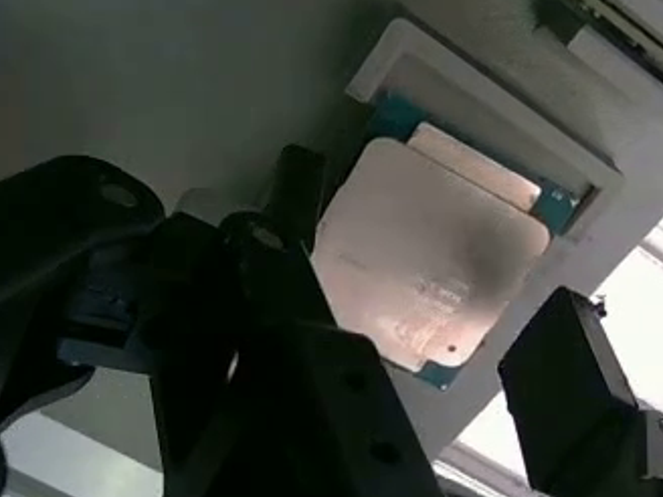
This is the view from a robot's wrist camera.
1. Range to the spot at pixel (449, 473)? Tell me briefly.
216 millimeters or so.
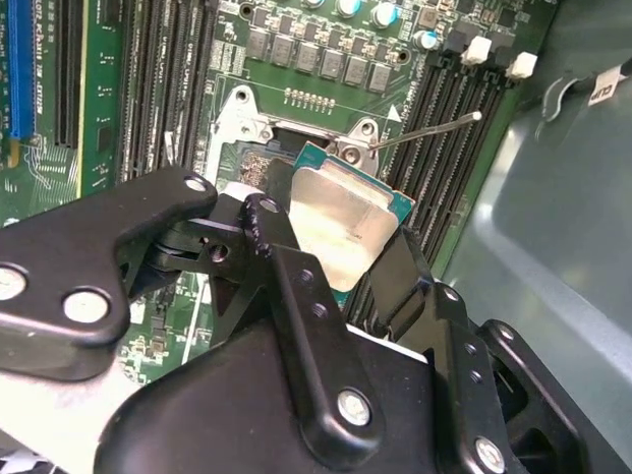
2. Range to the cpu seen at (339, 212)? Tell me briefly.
143 millimeters or so.
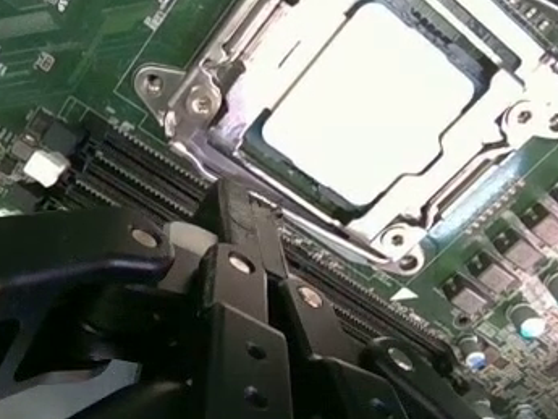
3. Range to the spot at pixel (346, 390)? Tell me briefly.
95 millimeters or so.
